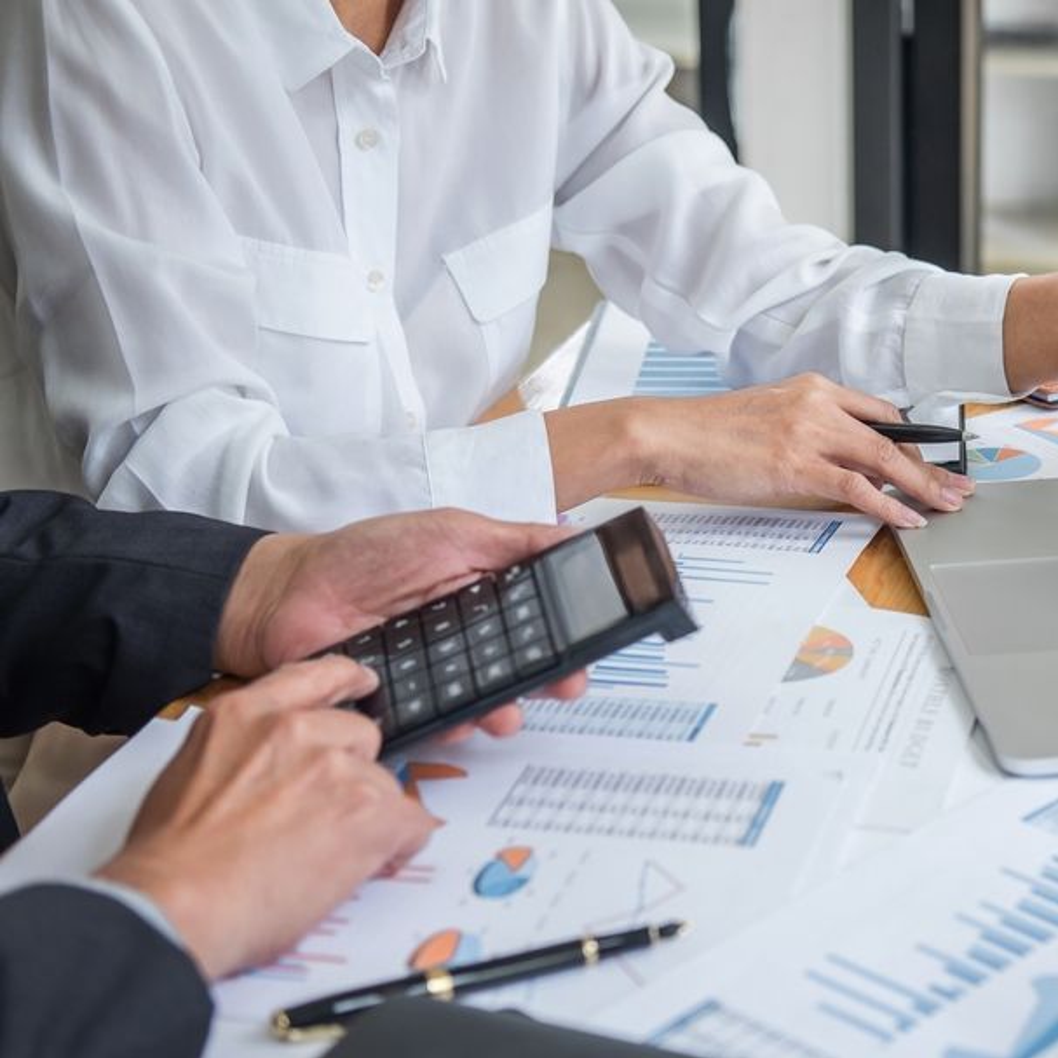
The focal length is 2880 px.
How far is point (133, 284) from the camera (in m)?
1.263
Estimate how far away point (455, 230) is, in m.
1.510
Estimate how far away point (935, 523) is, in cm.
127.5
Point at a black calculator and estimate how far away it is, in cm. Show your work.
Location: (520, 628)
Edge pixels: (356, 705), (670, 562)
Size in the image = √((670 - 356)² + (705 - 562)²) = 345 px
Real size ≈ 12.8 cm
Depth = focal length × real size / size in the image = 2880 × 12.8 / 345 = 106.9 cm
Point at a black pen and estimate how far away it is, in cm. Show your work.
Location: (464, 980)
Edge pixels: (272, 1025), (687, 924)
Size in the image = √((687 - 272)² + (1025 - 924)²) = 427 px
Real size ≈ 13.9 cm
Depth = focal length × real size / size in the image = 2880 × 13.9 / 427 = 93.8 cm
